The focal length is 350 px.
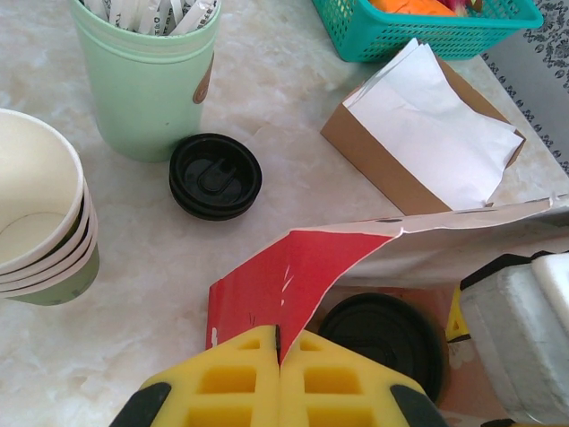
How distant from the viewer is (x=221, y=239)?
0.353 metres

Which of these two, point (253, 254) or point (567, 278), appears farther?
point (253, 254)

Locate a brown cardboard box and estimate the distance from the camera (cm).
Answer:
(374, 156), 41.6 cm

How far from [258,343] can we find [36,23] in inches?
18.49

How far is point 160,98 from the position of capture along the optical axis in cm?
28.3

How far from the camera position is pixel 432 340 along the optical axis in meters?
0.221

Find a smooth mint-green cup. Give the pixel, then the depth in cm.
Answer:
[145,89], 27.1 cm

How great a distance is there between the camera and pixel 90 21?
22.4cm

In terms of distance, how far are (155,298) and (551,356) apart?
290 mm

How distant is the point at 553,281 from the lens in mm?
94

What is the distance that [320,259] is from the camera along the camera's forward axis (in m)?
0.084

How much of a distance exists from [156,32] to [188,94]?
6.6 centimetres

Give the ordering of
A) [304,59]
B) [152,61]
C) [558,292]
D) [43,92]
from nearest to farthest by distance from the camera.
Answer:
1. [558,292]
2. [152,61]
3. [43,92]
4. [304,59]

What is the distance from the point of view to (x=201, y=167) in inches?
14.10

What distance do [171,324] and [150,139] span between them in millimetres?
170

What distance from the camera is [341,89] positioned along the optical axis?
49.6cm

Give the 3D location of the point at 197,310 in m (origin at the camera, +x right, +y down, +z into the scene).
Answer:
(-0.079, 0.089, 0.318)

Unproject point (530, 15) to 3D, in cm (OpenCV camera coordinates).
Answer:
(38.4, -30.8, 55.5)

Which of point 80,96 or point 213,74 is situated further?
point 213,74

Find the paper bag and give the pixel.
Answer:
(293, 277)
